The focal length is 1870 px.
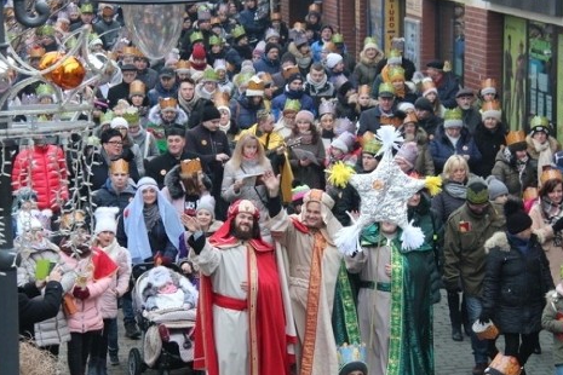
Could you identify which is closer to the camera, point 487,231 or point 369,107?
point 487,231

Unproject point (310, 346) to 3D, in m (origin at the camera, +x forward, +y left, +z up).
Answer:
(13.16, -0.20, -1.12)

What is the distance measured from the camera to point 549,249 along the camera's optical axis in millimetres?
14367

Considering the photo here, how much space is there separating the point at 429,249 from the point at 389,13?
18700mm

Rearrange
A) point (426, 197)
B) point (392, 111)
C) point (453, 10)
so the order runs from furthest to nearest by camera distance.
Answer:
point (453, 10), point (392, 111), point (426, 197)

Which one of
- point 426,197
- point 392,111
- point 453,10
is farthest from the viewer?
point 453,10

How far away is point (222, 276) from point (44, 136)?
537 cm

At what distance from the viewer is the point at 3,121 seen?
7.56 m

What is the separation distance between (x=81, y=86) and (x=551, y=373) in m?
7.36

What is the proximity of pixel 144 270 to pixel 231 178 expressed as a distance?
1219 millimetres

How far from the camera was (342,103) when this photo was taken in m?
24.2

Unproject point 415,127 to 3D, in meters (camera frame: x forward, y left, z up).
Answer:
(18.28, -1.32, 0.59)

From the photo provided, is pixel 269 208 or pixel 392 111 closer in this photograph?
pixel 269 208

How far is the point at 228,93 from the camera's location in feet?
77.9

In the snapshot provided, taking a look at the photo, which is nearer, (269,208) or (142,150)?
(269,208)

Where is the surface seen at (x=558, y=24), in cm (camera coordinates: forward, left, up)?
(2197, -327, 192)

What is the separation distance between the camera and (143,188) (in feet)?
49.7

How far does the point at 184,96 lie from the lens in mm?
22062

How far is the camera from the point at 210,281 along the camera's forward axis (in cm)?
1297

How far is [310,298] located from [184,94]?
9.26 meters

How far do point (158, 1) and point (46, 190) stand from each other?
585cm

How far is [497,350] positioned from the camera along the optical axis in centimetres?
1442

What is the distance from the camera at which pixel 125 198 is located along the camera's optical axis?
16060mm
